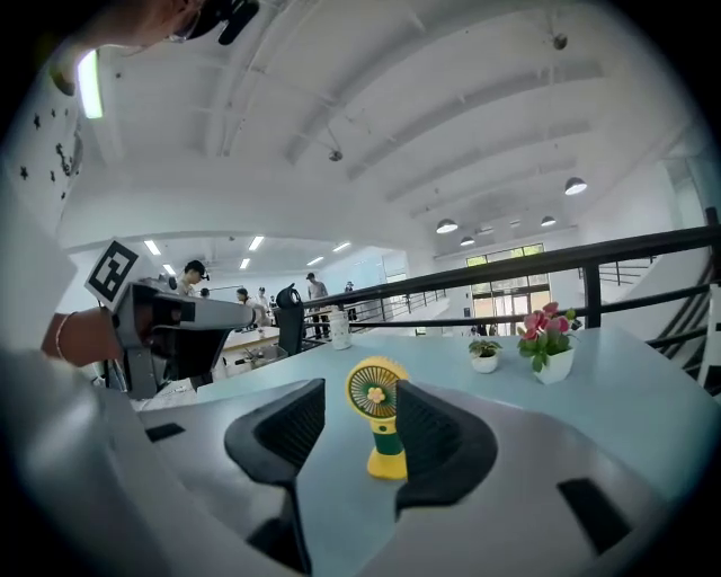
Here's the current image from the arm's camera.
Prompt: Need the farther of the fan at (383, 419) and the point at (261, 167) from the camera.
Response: The point at (261, 167).

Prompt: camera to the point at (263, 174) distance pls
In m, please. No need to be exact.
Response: 2.13 m.

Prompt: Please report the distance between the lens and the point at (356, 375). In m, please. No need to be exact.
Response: 0.18 m.

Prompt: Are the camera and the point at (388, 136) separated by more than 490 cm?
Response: No.

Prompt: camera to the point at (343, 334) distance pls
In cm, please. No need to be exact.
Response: 72 cm.

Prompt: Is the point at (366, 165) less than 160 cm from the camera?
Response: No.

